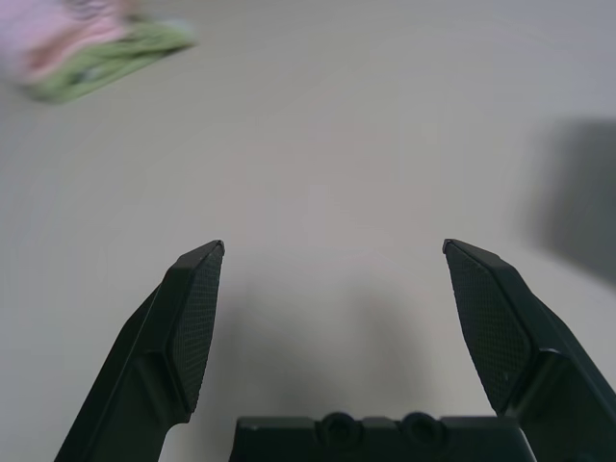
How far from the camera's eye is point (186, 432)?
16.1 centimetres

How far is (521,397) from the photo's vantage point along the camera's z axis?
0.268ft

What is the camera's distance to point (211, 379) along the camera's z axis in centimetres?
17.3

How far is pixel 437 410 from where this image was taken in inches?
6.22

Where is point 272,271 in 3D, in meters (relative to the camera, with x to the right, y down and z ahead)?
(-0.016, 0.022, 0.202)

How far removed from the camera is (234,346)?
0.593 feet

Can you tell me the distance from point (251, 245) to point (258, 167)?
0.194ft

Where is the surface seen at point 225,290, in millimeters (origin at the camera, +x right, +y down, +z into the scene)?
(-40, 31, 199)

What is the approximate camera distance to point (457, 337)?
6.83 inches

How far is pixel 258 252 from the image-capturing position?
20.9 centimetres

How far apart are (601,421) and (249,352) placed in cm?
13.9

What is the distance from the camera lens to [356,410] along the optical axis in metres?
0.161

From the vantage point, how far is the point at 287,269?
20.2 cm

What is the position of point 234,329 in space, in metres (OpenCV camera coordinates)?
(-0.034, 0.049, 0.186)
